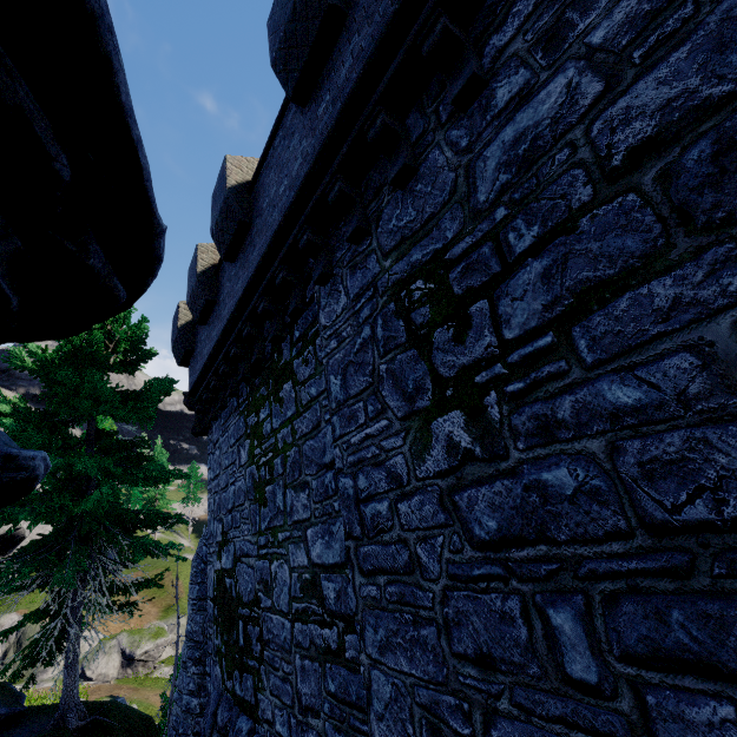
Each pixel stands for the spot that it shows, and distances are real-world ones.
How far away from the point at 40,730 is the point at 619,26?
1483 cm

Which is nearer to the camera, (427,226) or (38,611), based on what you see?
(427,226)

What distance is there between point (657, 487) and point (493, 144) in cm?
297

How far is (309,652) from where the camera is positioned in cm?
527

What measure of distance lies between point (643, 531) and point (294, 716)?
5906 mm

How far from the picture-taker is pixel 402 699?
12.0 feet

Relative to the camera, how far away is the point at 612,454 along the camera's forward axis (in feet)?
7.64

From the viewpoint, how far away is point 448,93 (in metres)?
3.62

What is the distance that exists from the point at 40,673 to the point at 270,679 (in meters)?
38.5

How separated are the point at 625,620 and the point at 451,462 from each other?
61.6 inches

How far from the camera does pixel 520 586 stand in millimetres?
2759

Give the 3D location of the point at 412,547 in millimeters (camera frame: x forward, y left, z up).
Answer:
(3745, -435, -1780)

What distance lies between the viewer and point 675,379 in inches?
82.7

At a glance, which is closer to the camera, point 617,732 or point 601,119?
point 617,732

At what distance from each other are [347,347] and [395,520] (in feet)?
7.53

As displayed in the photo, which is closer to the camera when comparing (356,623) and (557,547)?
(557,547)

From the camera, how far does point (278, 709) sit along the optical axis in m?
5.92

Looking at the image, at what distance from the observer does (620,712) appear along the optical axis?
2.18m

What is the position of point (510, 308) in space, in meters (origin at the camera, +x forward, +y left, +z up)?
(3.04, -1.15, 0.49)

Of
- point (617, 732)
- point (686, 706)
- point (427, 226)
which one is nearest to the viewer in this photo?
point (686, 706)

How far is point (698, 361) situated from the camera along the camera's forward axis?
2.02 meters

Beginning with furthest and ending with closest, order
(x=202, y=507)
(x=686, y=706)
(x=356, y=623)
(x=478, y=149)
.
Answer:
(x=202, y=507) > (x=356, y=623) > (x=478, y=149) > (x=686, y=706)

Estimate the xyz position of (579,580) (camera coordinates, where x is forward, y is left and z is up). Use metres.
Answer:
(2.43, -1.36, -1.37)
